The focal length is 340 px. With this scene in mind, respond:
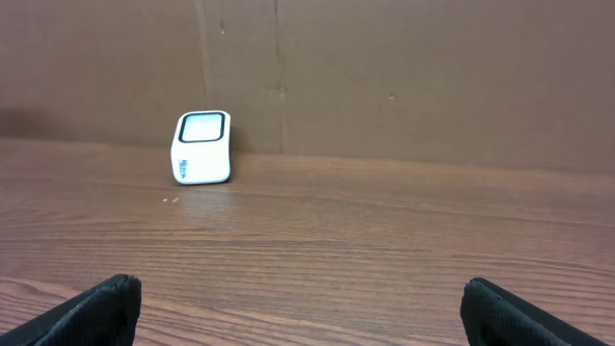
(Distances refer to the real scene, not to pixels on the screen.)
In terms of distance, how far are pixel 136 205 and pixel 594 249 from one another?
59.1cm

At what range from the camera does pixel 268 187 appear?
0.533 m

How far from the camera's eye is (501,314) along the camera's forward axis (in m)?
0.077

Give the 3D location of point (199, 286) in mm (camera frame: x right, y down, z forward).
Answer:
(-111, 117, 346)

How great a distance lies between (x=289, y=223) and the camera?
1.456 feet

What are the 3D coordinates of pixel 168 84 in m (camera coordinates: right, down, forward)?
(-0.266, -0.170, 0.639)

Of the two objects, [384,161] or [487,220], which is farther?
[384,161]

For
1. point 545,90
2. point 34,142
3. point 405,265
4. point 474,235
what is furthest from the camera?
point 34,142

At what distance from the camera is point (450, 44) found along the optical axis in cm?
51.8

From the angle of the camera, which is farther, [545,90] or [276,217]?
[545,90]

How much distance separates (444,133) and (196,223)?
425mm

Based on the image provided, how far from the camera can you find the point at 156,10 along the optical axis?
0.584 metres

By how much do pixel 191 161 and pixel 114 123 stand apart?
0.996 feet

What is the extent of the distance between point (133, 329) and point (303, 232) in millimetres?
338

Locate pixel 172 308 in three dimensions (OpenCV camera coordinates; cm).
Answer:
(-12.9, 13.0, 32.1)

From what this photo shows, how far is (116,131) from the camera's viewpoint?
70.9cm

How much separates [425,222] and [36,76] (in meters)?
0.812

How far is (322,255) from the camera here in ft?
1.272

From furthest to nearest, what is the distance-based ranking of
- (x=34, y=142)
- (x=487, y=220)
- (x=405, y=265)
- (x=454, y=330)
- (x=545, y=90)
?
(x=34, y=142)
(x=545, y=90)
(x=487, y=220)
(x=405, y=265)
(x=454, y=330)

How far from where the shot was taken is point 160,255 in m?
0.390

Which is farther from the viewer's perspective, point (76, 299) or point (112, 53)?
point (112, 53)

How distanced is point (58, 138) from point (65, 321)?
86.4cm

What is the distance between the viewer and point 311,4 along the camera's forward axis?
53.2cm
